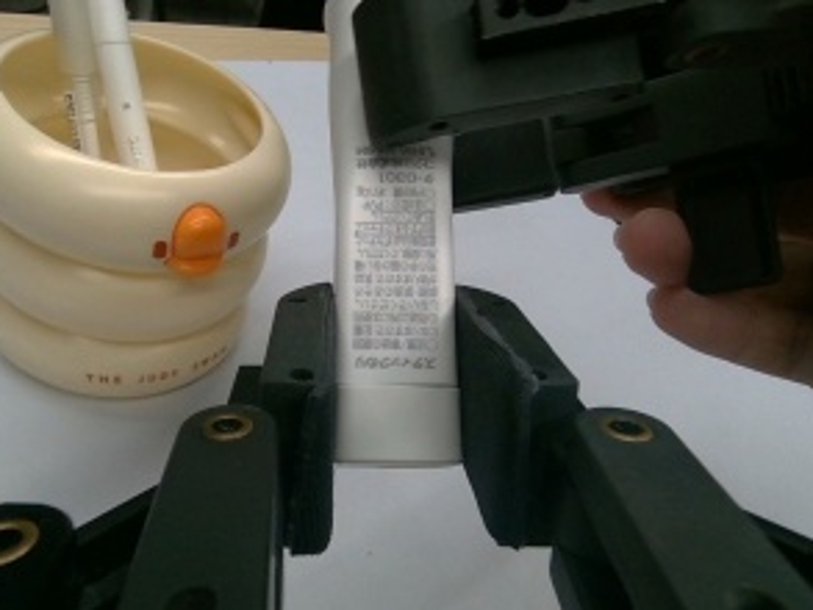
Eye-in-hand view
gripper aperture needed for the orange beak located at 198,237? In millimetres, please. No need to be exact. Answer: Something like 15 millimeters.
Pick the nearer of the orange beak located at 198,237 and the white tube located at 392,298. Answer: That would be the white tube.
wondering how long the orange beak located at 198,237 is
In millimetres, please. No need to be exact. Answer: About 20 millimeters.
